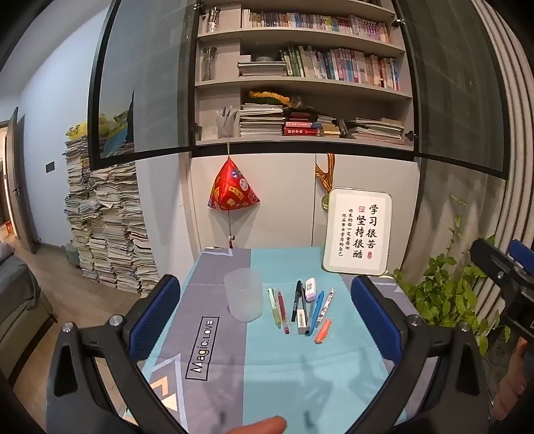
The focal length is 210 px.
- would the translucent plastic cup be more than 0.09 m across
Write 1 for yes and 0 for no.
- 0
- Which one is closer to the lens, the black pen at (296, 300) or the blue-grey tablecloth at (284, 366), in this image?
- The blue-grey tablecloth
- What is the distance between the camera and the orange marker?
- About 0.351 m
